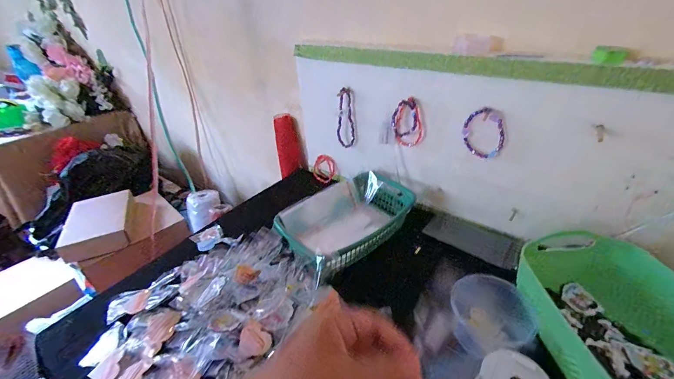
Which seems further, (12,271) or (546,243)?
(12,271)

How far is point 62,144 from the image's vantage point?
1265mm

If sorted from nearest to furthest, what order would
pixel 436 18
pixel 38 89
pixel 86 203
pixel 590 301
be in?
1. pixel 590 301
2. pixel 86 203
3. pixel 436 18
4. pixel 38 89

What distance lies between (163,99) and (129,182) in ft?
1.645

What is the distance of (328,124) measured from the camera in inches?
29.15

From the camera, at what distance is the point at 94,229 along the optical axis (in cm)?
85.6

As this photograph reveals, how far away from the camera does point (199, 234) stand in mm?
577

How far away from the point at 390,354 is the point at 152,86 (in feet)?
3.183

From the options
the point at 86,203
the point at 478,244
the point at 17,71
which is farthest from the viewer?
the point at 17,71

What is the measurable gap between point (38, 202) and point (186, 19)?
1189 millimetres

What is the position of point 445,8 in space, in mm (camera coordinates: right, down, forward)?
(364, -609, 1009)

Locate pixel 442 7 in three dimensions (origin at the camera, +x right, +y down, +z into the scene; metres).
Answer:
(0.355, -0.611, 1.008)

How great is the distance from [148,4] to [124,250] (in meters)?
0.657

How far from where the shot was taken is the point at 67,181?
1.017 metres

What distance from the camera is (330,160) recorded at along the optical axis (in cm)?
70.8

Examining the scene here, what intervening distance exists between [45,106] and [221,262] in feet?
4.178

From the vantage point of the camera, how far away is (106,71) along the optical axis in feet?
4.150

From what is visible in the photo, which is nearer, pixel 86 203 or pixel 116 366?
pixel 116 366

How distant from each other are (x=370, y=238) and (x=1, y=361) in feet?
4.164

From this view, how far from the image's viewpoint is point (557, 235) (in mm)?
422

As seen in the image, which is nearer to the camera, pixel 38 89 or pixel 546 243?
pixel 546 243

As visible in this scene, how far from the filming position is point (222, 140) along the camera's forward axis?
3.692ft

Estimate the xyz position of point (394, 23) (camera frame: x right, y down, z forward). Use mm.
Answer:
(194, -559, 1012)
